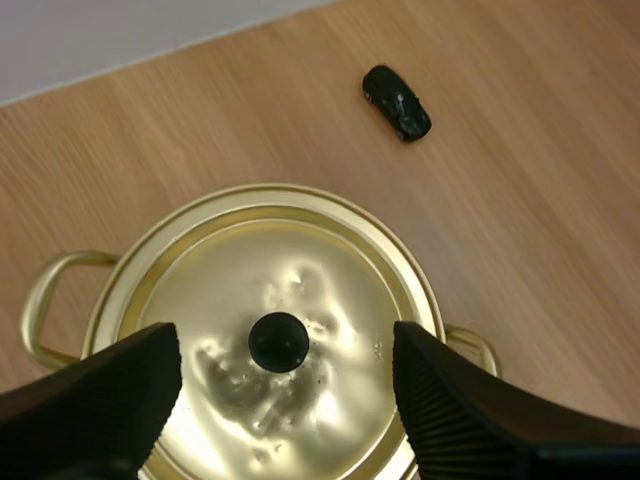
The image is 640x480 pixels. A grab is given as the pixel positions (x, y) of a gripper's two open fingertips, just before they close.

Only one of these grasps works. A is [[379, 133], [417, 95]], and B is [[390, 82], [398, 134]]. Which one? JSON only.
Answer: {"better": "A", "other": "too_narrow"}

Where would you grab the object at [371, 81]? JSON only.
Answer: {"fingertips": [[358, 70], [429, 149]]}

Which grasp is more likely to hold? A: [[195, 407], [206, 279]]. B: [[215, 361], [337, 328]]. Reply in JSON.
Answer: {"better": "B", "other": "misses"}

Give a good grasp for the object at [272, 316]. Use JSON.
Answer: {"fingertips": [[276, 408], [283, 284]]}

